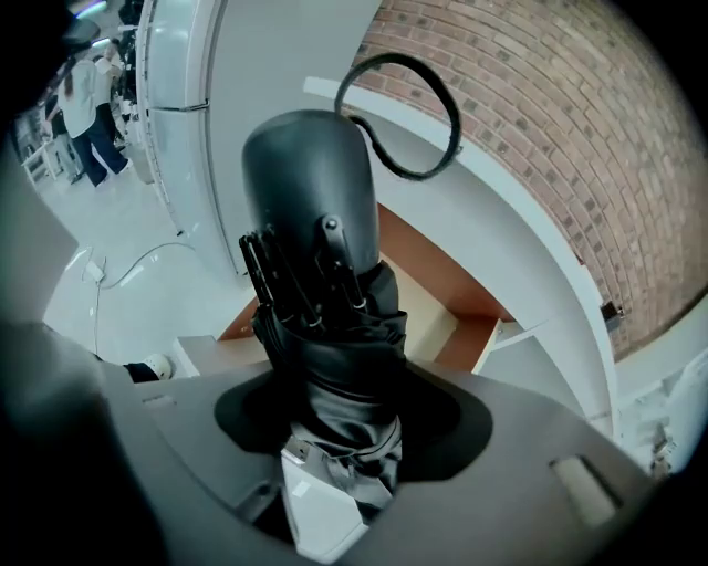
Pixel (433,337) lies at roughly 277 mm from the camera.
The distance between the camera and pixel (231,227) comes out to 472 mm.
Of the two, pixel (219,252) and pixel (271,220), the farther is pixel (219,252).
